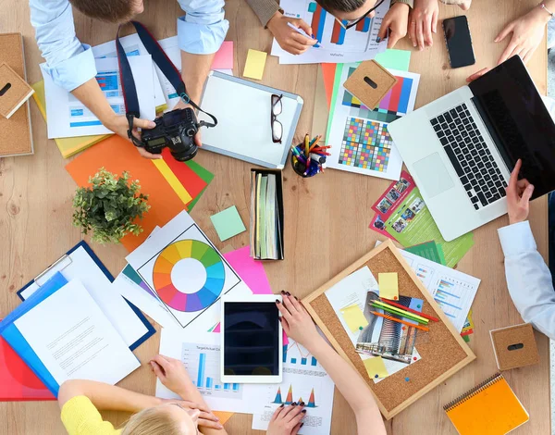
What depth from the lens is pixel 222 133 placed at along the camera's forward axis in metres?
1.55

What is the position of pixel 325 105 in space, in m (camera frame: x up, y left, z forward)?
(0.33, -0.14, 1.55)

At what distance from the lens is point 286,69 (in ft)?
5.16

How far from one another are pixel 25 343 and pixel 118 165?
1.88 ft

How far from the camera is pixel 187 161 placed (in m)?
1.56

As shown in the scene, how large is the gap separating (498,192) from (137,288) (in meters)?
1.06

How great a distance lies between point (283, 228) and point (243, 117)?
1.13 ft

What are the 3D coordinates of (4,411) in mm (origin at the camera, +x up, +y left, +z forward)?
(-556, 785, 1524)

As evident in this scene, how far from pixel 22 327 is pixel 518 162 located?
146 centimetres

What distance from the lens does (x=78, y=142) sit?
1.57 meters

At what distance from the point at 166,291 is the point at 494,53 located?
46.6 inches

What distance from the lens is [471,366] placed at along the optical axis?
1.49 m

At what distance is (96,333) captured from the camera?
152 centimetres

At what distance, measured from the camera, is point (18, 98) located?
1547 millimetres

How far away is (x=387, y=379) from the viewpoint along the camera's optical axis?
1482 mm

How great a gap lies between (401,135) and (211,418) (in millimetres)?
968

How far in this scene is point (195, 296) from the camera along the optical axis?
153 centimetres

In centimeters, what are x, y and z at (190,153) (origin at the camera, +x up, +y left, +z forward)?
(18, 24, 148)
